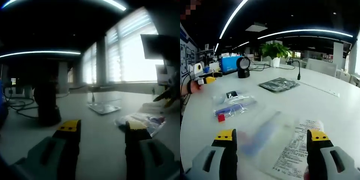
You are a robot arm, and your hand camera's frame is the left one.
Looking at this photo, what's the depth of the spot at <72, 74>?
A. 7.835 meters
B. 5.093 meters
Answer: B.
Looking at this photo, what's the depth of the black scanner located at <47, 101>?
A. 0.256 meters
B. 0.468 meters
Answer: A.
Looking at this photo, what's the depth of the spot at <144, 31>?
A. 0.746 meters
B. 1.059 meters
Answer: B.
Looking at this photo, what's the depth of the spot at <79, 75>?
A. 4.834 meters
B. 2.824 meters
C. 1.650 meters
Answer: A.
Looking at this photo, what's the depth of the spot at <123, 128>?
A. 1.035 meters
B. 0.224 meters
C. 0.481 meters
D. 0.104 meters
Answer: B.
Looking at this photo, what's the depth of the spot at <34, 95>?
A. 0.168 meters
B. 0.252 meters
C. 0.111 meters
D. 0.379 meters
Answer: B.
